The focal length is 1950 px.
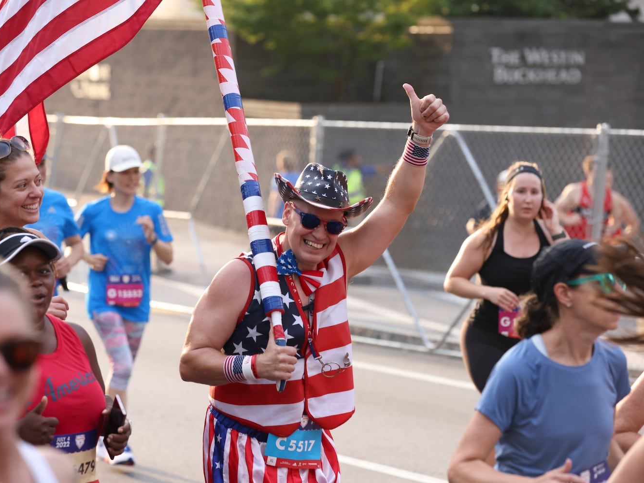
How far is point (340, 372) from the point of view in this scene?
26.0 ft

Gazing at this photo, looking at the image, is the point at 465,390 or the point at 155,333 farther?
the point at 155,333

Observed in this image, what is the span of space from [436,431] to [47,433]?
956cm

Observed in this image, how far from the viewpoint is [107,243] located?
585 inches

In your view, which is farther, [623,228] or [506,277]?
[623,228]

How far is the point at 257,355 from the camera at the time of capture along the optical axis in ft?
23.9

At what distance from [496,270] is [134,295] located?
3271 millimetres

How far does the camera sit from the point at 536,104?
39776 millimetres

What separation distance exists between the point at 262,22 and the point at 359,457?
2541 centimetres

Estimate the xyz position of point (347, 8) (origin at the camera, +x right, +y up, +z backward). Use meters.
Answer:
(0.51, 4.67, -39.07)

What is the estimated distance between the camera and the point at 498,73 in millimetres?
39490

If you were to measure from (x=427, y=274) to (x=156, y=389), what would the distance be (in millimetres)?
13445

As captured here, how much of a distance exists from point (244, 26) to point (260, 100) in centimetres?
358

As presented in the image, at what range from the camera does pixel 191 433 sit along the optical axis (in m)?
15.4

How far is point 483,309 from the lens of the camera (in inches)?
486

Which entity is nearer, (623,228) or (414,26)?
(623,228)

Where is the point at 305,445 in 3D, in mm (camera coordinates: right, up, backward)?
(-66, -820, -7843)

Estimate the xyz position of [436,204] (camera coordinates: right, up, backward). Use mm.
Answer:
(2083, 681, -35513)

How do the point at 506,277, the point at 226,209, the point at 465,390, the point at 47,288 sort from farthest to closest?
the point at 226,209 → the point at 465,390 → the point at 506,277 → the point at 47,288

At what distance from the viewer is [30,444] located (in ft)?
20.7

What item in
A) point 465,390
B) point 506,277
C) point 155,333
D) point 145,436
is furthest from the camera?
point 155,333

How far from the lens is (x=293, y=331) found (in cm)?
767

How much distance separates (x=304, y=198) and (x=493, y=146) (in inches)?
1125
